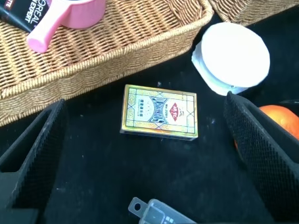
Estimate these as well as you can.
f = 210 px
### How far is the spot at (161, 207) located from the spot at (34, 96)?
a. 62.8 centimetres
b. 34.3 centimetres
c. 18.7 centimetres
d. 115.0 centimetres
c

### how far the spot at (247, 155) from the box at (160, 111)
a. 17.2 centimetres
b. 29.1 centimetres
a

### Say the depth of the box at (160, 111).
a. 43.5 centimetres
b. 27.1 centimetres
b

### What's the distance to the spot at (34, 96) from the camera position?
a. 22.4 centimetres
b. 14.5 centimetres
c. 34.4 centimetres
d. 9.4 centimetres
a

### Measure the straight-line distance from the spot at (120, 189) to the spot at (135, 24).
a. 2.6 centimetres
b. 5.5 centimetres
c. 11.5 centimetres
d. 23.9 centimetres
d

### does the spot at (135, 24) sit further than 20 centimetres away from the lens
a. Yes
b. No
a

